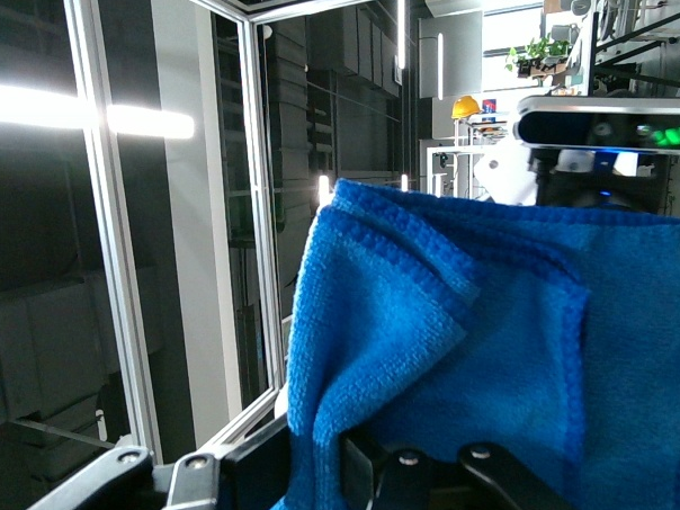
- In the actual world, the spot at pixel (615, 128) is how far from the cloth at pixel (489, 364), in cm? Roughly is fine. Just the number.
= 22
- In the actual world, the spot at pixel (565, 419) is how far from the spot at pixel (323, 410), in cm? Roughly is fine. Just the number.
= 7
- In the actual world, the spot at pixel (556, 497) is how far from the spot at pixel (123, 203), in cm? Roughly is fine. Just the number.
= 91
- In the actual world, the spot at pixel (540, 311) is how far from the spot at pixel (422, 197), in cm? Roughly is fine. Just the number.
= 5
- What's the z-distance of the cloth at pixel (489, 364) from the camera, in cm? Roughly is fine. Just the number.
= 13
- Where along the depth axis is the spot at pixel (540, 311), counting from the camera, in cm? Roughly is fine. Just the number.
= 13
